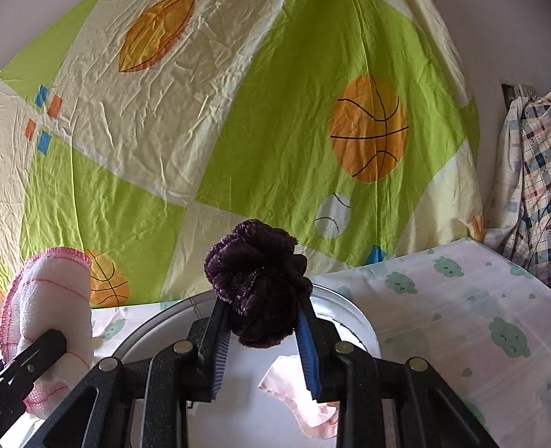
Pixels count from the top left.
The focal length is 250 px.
farther from camera (the spot at pixel <440, 88> vs the spot at pixel <343, 315>) ... The spot at pixel <440, 88>.
the spot at pixel <414, 167> depth (from camera) ... 35.9 cm.
measured distance the spot at pixel <291, 88> to the spot at pixel <240, 242> ... 30.3 cm.
sensor-to-spot at pixel <313, 202> distance ... 38.7 cm.
the spot at pixel <205, 332> distance to camera ... 8.6 cm.
farther from viewpoint the spot at pixel <240, 242> vs the spot at pixel <291, 88> ... The spot at pixel <291, 88>.
3D distance between the spot at pixel <343, 315> and the spot at pixel <313, 202> ... 18.9 cm.
spatial distance the spot at pixel <414, 167> to the spot at pixel <440, 88> ... 14.3 cm.
